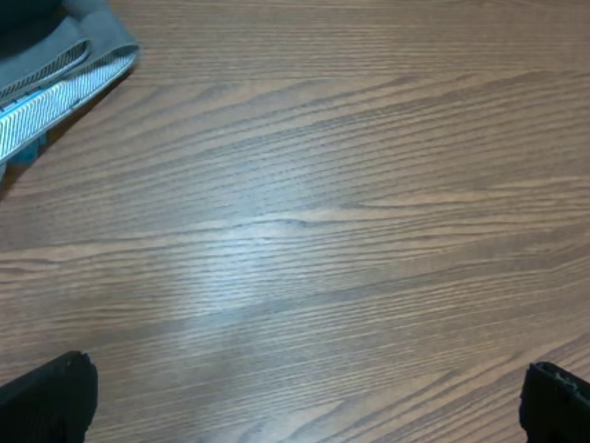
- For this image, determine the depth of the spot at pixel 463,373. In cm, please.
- The depth is 41 cm.
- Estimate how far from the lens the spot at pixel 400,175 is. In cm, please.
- 42 cm from the camera.
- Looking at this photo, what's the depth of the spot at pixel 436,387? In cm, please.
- Depth: 40 cm.
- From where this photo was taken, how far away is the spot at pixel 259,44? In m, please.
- 0.41 m or so.
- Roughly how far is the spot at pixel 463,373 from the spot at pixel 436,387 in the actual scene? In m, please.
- Estimated: 0.03 m.
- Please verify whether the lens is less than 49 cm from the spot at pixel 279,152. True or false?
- true
